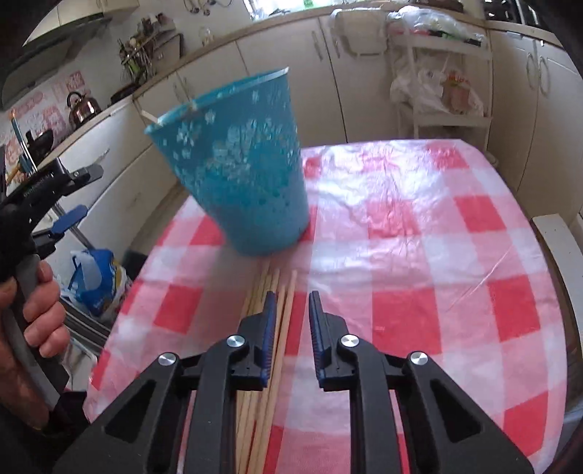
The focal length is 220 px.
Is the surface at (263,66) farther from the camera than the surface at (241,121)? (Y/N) Y
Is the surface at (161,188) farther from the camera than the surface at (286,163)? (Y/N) Y
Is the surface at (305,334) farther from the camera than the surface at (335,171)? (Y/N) N
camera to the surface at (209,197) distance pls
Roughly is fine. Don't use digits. sixteen centimetres
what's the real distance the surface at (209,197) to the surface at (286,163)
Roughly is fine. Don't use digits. seven centimetres
